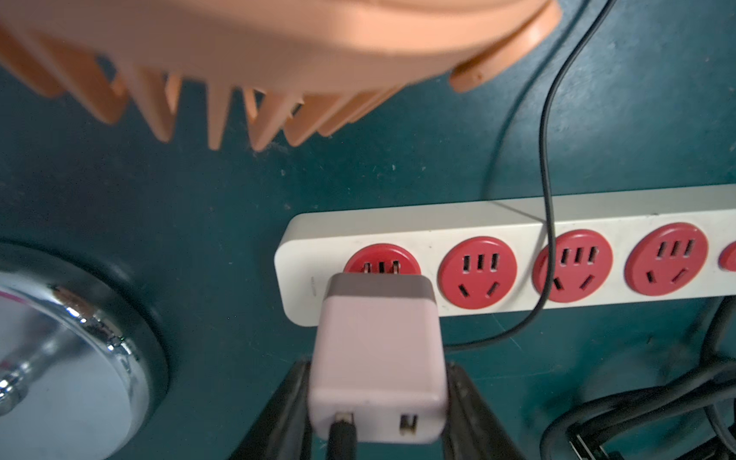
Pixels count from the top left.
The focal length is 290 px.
Which one is farther, camera-wise: the pink USB adapter at x=377, y=349 or the green mat at x=194, y=189? Tell me briefly.
Looks like the green mat.
Check which of point x=77, y=390 and the end socket at x=381, y=256 is farther from the camera. Answer in a sentence.
Point x=77, y=390 is deeper.
Say which is more distant from the camera: point x=708, y=372 or point x=576, y=180. Answer in a sentence.
It's point x=708, y=372.
Point x=581, y=265 and point x=129, y=334: which is further from the camera? Answer in a sentence.
I'd go with point x=129, y=334.
Please report the distance between the lens and point x=96, y=203. Tell me briefly.
15 cm.
